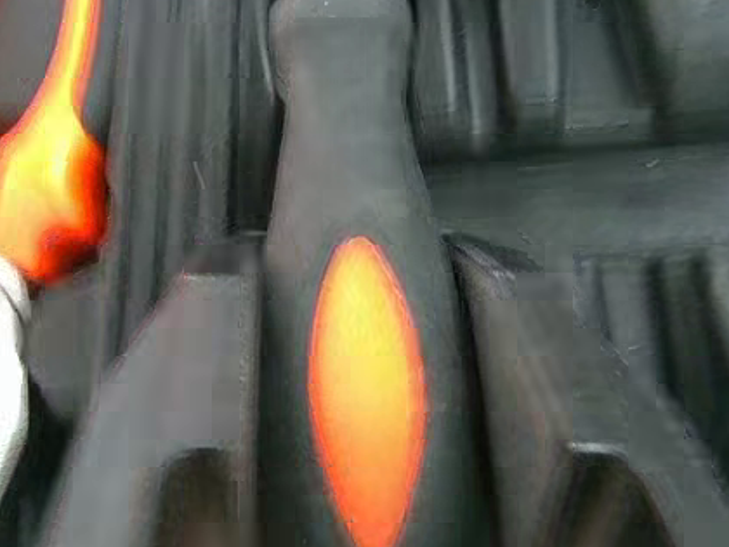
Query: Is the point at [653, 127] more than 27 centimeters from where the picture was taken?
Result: No
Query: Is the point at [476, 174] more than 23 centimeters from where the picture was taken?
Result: No
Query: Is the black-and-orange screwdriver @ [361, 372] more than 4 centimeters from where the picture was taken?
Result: Yes
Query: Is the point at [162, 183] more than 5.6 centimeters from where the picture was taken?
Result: Yes
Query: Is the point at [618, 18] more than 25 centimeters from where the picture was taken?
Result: No
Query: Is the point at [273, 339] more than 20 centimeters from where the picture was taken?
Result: No
